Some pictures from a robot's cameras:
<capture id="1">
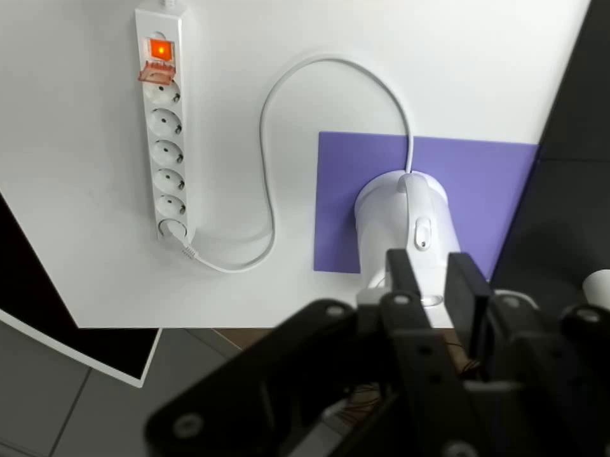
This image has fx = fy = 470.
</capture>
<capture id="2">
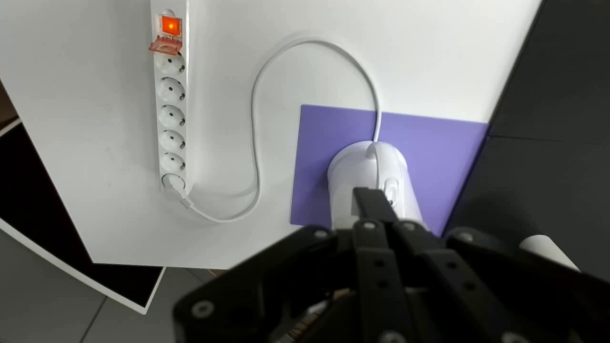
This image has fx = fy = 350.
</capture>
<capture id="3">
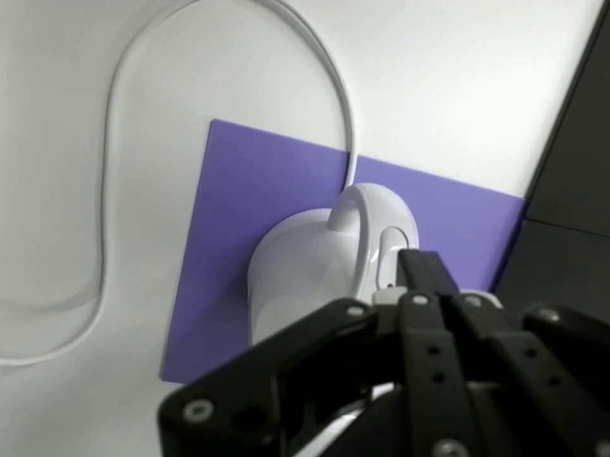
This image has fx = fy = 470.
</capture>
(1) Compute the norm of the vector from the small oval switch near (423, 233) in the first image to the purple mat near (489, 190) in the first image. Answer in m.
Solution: 0.219
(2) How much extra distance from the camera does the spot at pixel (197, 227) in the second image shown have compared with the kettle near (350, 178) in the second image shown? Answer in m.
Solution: 0.198
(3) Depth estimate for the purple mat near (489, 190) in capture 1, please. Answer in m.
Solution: 0.644
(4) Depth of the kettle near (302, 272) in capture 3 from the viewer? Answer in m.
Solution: 0.309
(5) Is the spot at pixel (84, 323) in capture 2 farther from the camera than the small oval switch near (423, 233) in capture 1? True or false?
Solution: True
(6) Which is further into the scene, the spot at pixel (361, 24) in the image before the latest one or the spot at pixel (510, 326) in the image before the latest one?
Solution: spot at pixel (361, 24) in the image before the latest one
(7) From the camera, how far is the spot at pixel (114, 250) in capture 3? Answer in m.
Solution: 0.411
